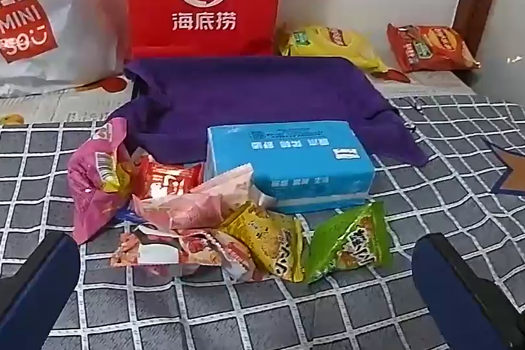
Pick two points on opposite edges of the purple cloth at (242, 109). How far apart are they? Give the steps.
Real size ≈ 35.6 cm
Opposite edges: (116, 108), (399, 112)
Size in the image = sqrt((399 - 116)^2 + (112 - 108)^2) = 283 px
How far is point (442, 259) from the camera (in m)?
0.086
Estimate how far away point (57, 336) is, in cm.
25.2
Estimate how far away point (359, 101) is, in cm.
54.7
